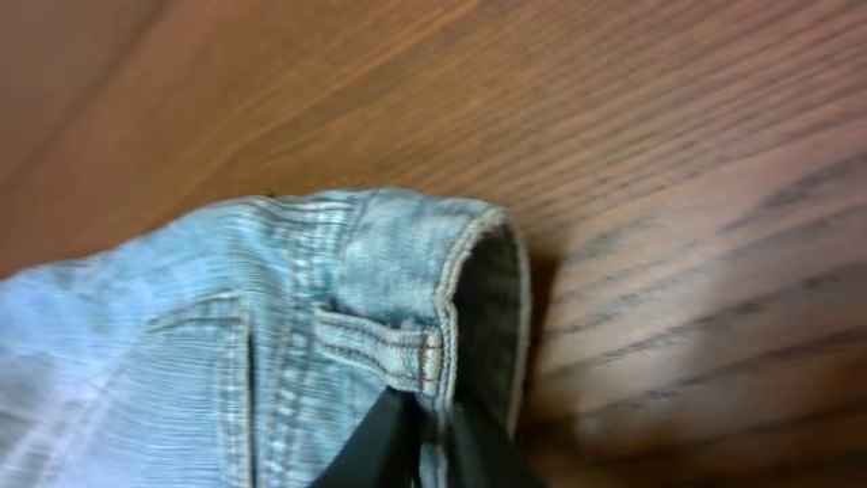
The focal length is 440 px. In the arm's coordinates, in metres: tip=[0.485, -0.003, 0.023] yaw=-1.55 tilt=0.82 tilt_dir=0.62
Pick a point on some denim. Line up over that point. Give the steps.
Denim: at (300, 330)
Where the gripper would land: (428, 403)
Offset right in the image ≈ -0.057 m
Offset up in the image ≈ 0.016 m
Image right, in the arm's axes = (cos(yaw), sin(yaw)) = (cos(-1.55), sin(-1.55)) = (0.021, -1.000)
Image up, in the arm's axes = (-sin(yaw), cos(yaw)) = (1.000, 0.021)
Move = offset right × image right + offset up × image up = -0.057 × (0.021, -1.000) + 0.016 × (1.000, 0.021) = (0.015, 0.057) m
New position = tip + move = (0.485, -0.003) + (0.015, 0.057) = (0.500, 0.054) m
Distance to move = √(0.015² + 0.057²) = 0.059 m
Lined up already (within 0.02 m)? 0.059 ≥ 0.02, so no
